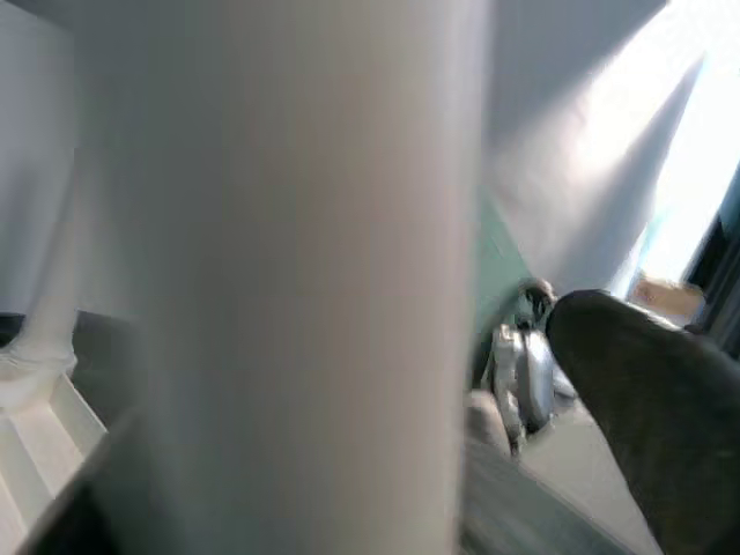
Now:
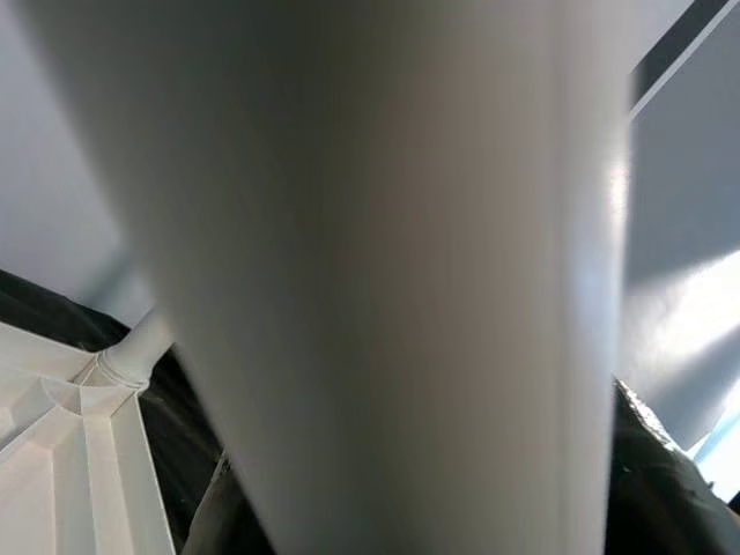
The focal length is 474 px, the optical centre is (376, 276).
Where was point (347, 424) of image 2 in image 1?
out of view
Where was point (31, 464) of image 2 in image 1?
out of view
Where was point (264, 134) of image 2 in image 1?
out of view
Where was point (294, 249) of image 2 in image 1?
out of view
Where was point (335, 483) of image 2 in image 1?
out of view
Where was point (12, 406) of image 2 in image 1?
out of view
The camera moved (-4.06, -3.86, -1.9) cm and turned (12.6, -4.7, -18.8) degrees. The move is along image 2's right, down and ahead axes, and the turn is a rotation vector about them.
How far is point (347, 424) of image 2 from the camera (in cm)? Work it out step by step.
Same point in image 1: out of view, so can't triangulate
Depth ≈ 7.0 cm
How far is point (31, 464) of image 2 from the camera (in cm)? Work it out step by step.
Same point in image 1: out of view, so can't triangulate
Depth ≈ 34.7 cm
